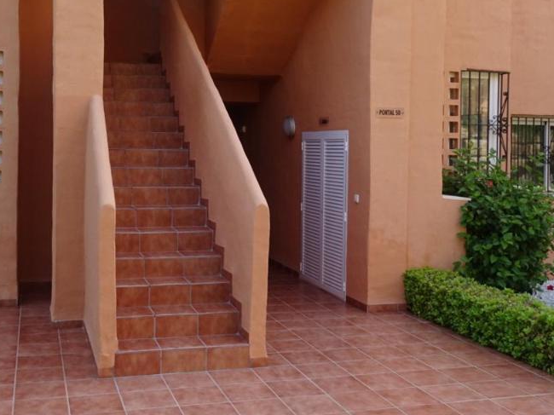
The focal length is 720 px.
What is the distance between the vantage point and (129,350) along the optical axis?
20.1 ft

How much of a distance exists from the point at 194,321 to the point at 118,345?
0.73 metres

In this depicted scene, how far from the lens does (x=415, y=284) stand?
8.30m

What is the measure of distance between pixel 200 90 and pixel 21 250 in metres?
3.31

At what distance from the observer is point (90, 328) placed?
6.74 m

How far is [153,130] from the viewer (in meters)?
8.99

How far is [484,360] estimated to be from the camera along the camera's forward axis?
681 cm

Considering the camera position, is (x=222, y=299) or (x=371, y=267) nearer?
(x=222, y=299)

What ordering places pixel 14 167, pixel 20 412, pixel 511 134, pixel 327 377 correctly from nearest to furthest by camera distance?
pixel 20 412, pixel 327 377, pixel 14 167, pixel 511 134

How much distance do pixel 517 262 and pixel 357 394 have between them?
3.19 meters

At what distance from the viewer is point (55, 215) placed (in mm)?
7252

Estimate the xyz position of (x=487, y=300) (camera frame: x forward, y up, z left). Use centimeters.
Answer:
(730, -90, -205)

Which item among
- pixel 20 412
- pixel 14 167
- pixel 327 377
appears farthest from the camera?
pixel 14 167

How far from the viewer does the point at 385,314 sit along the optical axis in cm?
838

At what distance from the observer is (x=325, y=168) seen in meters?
9.37

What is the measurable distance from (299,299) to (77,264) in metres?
2.88

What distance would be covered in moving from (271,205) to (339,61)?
127 inches

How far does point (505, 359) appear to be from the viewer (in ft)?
22.5

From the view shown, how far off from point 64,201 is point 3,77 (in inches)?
75.4

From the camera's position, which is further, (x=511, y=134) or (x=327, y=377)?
(x=511, y=134)

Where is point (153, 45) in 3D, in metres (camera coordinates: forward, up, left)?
(10.74, 2.48, 1.88)

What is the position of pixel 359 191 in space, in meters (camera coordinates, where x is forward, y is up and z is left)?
(8.53, 0.20, -0.96)
